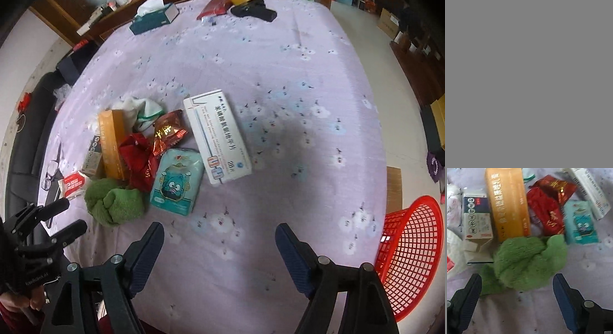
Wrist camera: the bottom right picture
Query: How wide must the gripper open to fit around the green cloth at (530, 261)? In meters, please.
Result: 0.062 m.
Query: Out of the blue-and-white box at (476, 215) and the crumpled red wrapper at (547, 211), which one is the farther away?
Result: The crumpled red wrapper.
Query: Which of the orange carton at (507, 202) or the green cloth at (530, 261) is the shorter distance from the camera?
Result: The green cloth.
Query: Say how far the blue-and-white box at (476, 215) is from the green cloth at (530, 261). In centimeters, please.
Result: 9.0 cm.
